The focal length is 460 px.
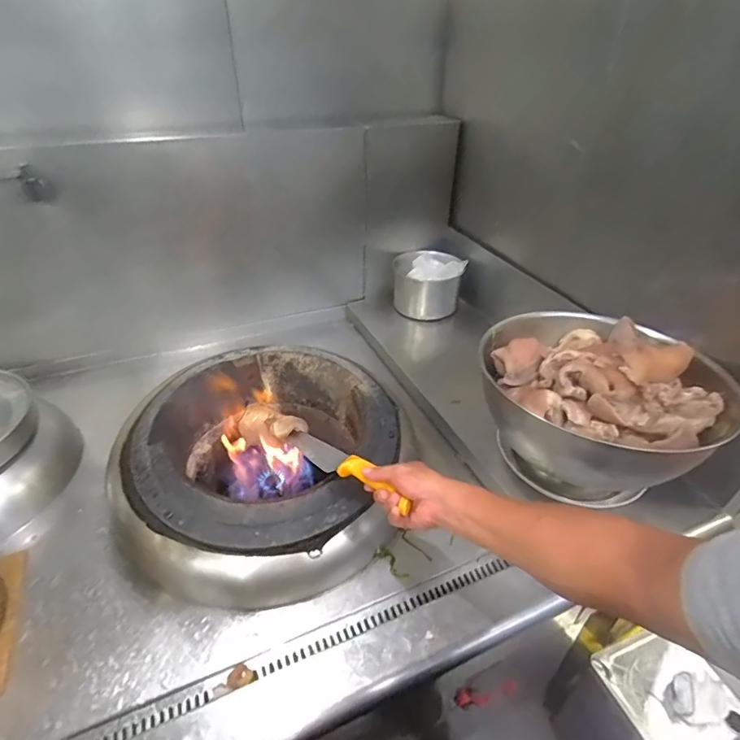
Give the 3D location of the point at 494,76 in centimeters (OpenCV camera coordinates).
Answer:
(27.7, -64.9, 102.3)

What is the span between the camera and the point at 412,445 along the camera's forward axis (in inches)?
34.19

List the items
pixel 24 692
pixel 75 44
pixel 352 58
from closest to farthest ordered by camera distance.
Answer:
pixel 24 692 < pixel 352 58 < pixel 75 44

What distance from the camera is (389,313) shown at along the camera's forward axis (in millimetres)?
1396

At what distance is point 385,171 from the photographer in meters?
1.114

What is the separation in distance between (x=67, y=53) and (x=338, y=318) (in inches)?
34.76

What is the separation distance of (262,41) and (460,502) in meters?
1.013

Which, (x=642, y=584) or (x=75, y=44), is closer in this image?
(x=642, y=584)

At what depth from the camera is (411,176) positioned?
1143 mm

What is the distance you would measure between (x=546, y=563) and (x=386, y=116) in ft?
3.032

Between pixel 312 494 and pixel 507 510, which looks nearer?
pixel 507 510

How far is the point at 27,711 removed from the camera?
637 millimetres

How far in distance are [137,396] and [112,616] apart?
0.572 metres

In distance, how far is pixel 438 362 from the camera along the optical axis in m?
1.245

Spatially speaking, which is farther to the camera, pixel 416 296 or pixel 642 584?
pixel 416 296

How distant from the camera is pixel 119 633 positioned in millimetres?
683

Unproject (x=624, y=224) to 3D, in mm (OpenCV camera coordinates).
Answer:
(444, -255, 806)

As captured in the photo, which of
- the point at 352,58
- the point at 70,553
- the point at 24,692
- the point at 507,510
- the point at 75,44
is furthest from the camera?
the point at 75,44

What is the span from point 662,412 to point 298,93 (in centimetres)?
95.4

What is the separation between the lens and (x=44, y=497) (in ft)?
2.858

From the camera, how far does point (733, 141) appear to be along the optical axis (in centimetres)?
63.5

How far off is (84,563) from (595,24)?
1142 mm

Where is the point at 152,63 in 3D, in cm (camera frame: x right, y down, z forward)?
(-50.6, -71.2, 107.4)
